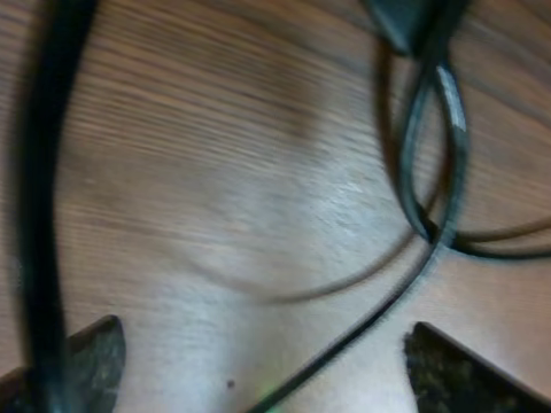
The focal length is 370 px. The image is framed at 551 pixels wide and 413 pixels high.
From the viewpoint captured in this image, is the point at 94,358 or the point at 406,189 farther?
the point at 406,189

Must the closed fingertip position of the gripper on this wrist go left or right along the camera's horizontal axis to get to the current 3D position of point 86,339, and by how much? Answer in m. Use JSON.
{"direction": "left", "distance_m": 0.038}

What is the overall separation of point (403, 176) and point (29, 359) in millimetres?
163

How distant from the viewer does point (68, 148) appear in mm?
96

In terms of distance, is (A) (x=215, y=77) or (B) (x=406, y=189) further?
(B) (x=406, y=189)

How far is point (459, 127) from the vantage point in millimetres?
113

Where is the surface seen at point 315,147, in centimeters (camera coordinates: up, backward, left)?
(1.7, -10.9, -1.2)

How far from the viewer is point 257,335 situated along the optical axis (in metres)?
0.171

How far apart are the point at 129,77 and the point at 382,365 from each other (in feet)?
0.668

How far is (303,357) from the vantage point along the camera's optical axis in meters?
0.193

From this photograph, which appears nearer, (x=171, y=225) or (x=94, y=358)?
(x=94, y=358)

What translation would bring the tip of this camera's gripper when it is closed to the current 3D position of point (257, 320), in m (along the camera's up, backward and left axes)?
(-0.016, -0.068, 0.006)

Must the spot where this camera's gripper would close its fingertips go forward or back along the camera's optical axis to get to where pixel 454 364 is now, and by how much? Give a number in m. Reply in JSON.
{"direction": "back", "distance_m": 0.021}

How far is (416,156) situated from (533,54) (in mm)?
40

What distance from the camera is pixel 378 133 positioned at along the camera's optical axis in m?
0.110

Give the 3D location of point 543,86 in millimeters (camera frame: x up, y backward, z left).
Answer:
(36, -110, -79)

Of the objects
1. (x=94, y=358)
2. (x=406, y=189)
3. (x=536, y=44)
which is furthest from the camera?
(x=406, y=189)

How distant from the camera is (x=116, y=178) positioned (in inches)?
4.09

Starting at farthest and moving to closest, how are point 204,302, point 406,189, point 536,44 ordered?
point 204,302 > point 406,189 > point 536,44

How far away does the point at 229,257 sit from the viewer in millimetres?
133

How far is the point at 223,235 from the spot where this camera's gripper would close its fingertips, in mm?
42

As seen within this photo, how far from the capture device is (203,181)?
0.110m

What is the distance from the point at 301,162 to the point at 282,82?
26 millimetres

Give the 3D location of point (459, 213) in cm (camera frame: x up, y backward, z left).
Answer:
(-0.3, -14.0, -6.9)

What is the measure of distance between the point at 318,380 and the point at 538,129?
16.8cm

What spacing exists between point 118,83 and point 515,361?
0.292 m

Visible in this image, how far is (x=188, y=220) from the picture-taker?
0.119 m
